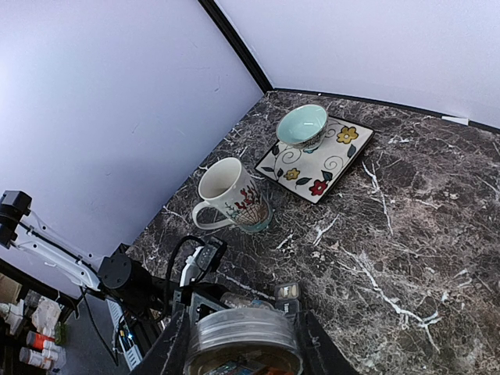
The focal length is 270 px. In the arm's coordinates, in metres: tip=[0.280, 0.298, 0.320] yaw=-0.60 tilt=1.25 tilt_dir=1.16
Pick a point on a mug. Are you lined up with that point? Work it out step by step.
Mug: pixel (238, 199)
Spot straight below the gripper: (243, 323)
Gap right in the picture ≈ -0.131 m
Gap up in the picture ≈ 0.271 m
Picture right, in the arm's axes = (cos(yaw), sin(yaw)) = (cos(-0.60), sin(-0.60)) = (0.825, -0.565)
Picture up, in the arm's axes = (-sin(yaw), cos(yaw)) = (0.565, 0.825)
Move = gap right × picture right + gap up × picture up = -0.131 × (0.825, -0.565) + 0.271 × (0.565, 0.825) = (0.045, 0.298) m
Target = tip + move = (0.280, 0.298) + (0.045, 0.298) = (0.325, 0.596) m
Length of the move = √(0.045² + 0.298²) = 0.301 m
Lined up (within 0.02 m)? 0.301 ≥ 0.02, so no
